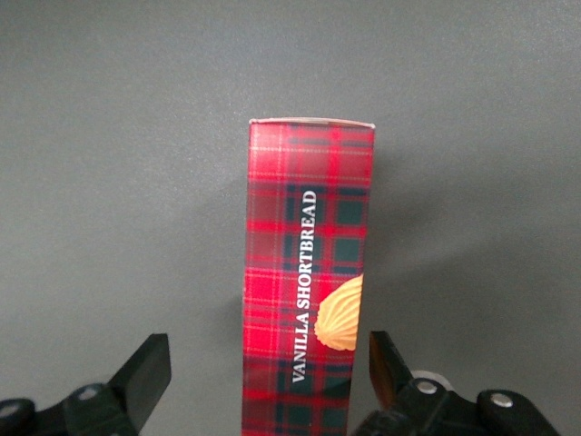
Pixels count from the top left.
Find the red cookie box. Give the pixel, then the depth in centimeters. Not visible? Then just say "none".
(306,291), 12.2 cm
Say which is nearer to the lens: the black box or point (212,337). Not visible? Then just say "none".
none
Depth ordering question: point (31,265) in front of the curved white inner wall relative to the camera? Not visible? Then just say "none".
none
